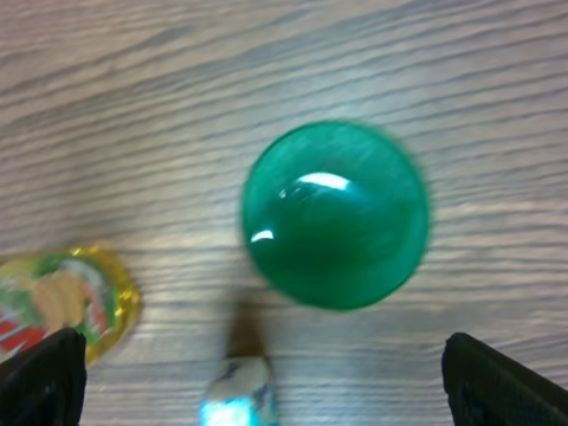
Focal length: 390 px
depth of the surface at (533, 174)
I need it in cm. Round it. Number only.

21

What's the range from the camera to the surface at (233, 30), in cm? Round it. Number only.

22

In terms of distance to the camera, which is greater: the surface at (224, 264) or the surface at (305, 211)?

surface at (224, 264)

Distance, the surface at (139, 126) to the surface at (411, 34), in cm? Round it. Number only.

16

